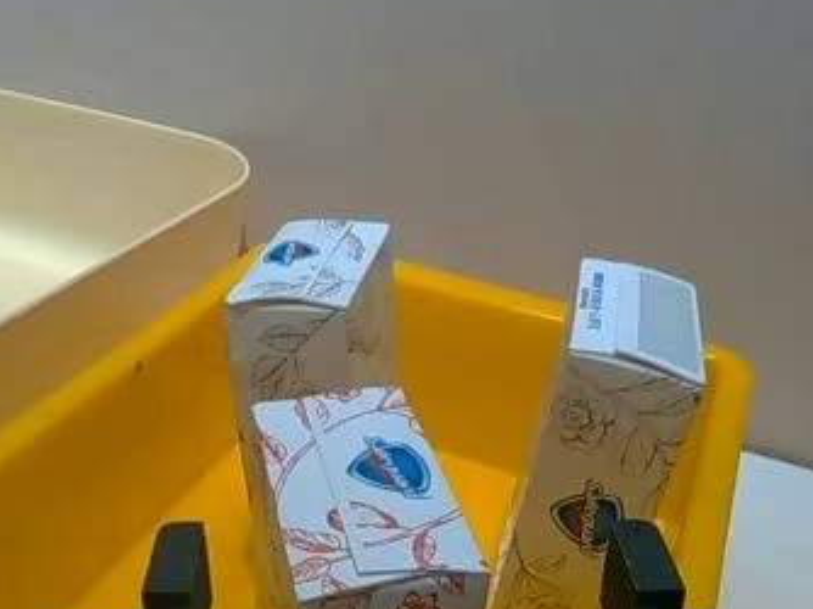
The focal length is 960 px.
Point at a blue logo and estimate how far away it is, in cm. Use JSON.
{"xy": [390, 468], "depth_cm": 19.0}
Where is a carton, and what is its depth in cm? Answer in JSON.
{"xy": [629, 373], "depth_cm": 24.0}
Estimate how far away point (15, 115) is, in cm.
48.1
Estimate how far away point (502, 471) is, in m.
0.363
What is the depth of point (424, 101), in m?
0.396
